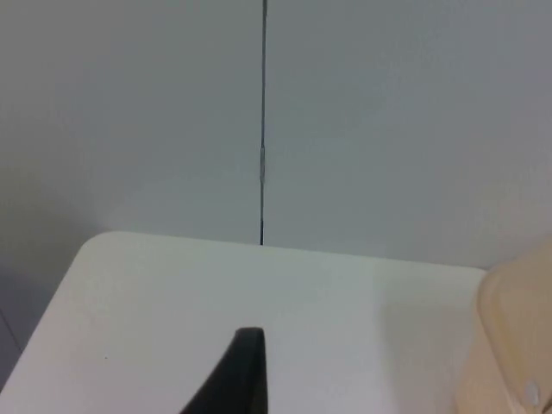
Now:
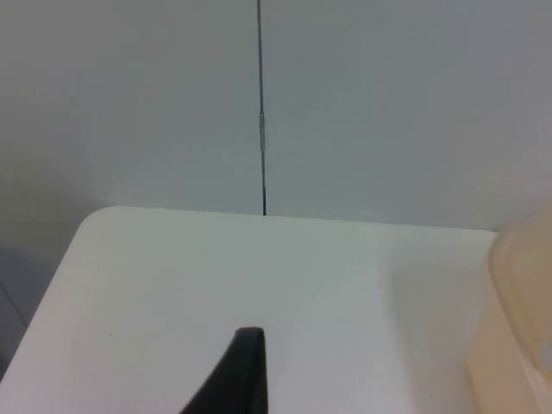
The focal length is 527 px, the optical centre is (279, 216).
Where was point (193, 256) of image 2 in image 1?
[189, 283]
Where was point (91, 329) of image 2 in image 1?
[86, 352]
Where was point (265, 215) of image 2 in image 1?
[262, 245]
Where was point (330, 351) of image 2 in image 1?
[321, 382]
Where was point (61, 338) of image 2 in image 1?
[56, 360]
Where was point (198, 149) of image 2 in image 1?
[200, 179]
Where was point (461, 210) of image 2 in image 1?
[451, 248]
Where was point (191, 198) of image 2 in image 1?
[189, 226]
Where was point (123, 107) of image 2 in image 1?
[130, 136]
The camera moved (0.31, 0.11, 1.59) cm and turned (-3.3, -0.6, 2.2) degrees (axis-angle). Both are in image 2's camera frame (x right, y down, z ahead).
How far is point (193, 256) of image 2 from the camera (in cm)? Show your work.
Same point in image 1: (189, 283)
Lens distortion: small
Corrected for the turn = (189, 283) rotated by (3.3, 0.6, -2.2) degrees = (197, 256)
Shift in x = 197 - 193 = 4 px, too small to triangulate
Depth by eye ≈ 59.5 cm
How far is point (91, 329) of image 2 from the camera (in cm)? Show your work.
Same point in image 1: (86, 352)
Lens distortion: small
Corrected for the turn = (86, 352) rotated by (3.3, 0.6, -2.2) degrees = (99, 327)
Shift in x = 99 - 91 = 8 px, too small to triangulate
Depth by eye ≈ 52.1 cm
